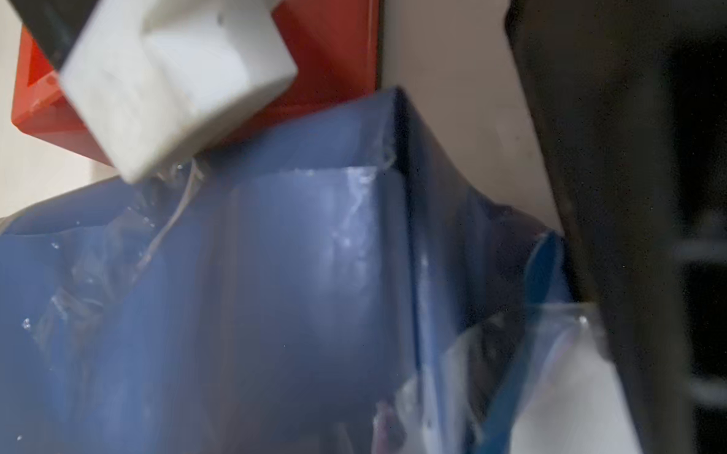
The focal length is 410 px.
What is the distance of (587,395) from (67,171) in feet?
1.04

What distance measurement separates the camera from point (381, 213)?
0.07 m

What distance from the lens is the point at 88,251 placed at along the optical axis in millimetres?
105

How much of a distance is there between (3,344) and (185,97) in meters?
0.12

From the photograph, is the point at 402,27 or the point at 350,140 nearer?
the point at 350,140

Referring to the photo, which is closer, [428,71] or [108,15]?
[108,15]

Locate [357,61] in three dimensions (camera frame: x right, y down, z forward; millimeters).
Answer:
(-4, -53, 151)

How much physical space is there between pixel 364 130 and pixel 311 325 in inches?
1.32

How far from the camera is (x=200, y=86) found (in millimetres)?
65

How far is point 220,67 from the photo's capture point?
0.07m

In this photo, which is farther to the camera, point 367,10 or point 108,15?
point 367,10

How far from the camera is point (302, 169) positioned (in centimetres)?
7.6

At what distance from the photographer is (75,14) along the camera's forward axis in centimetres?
6.2

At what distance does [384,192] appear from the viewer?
71mm

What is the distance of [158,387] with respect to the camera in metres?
0.09

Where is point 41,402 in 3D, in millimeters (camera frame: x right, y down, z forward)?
(-95, 48, 103)

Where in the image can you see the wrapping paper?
[284,306]

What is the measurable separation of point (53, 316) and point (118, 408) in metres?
0.04
